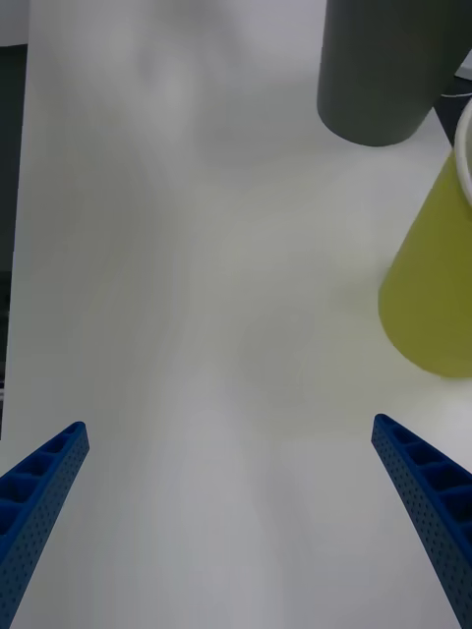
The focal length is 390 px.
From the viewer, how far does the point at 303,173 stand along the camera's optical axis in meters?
0.52

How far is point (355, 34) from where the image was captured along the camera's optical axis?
428 millimetres

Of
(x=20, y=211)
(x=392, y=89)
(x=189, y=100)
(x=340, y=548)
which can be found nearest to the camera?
(x=340, y=548)

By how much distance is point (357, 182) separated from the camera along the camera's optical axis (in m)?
0.52

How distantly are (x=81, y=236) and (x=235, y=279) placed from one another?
0.20 metres

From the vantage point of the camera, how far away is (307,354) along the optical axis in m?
0.43

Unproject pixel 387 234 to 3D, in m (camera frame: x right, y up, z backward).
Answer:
(0.196, 0.105, -0.484)

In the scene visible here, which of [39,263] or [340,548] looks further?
[39,263]

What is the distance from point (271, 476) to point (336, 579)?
10.4cm

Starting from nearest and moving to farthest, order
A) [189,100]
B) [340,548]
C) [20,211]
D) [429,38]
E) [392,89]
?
[340,548] → [429,38] → [392,89] → [20,211] → [189,100]

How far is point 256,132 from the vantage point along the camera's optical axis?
552 millimetres

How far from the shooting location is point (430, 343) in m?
0.37

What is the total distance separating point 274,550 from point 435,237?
30.6cm

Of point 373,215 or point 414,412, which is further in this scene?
point 373,215

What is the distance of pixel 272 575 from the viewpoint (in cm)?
34.7

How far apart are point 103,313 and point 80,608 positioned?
0.28 meters

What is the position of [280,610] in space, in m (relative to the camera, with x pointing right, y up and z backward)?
(0.043, -0.259, -0.336)

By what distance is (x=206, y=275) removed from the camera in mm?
464

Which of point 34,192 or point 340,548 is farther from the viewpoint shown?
point 34,192

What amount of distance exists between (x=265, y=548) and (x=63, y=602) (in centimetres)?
18.3

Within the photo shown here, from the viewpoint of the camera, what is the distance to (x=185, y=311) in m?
0.45

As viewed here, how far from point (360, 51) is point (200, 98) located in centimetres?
24.3

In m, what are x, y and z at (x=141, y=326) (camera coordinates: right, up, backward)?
(-0.102, -0.010, -0.436)
